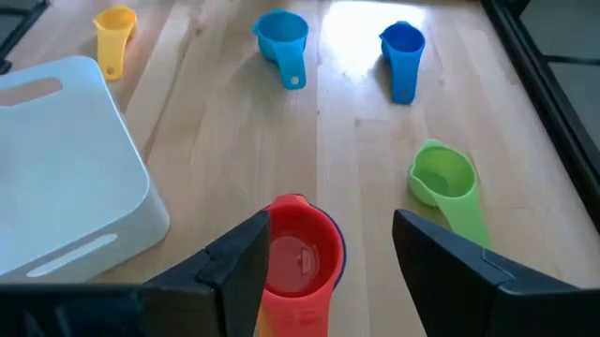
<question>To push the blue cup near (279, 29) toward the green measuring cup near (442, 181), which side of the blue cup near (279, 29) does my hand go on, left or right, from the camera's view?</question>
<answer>left</answer>
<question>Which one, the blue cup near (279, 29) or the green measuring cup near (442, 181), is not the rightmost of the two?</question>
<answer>the blue cup</answer>
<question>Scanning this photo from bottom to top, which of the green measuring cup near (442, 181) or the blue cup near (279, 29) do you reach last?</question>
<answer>the blue cup</answer>
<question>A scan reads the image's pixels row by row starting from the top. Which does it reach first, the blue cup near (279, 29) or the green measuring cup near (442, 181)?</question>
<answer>the blue cup</answer>
